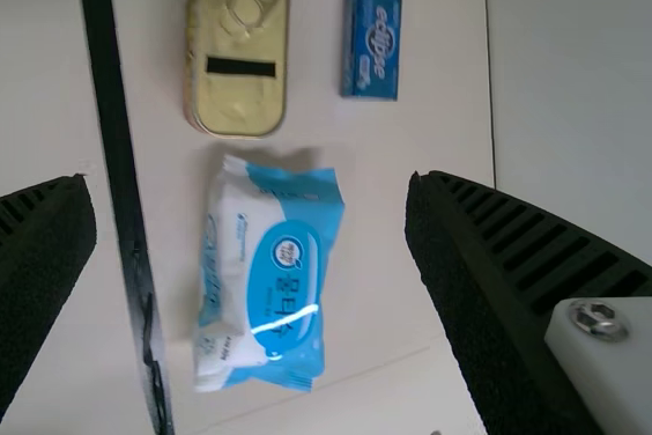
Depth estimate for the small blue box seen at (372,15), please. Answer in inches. 12.4
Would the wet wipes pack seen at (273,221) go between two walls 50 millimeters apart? no
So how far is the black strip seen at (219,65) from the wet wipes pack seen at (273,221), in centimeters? 10.0
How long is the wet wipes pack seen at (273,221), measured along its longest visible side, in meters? 0.136
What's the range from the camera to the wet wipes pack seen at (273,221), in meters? 0.281
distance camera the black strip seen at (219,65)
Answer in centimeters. 27.0
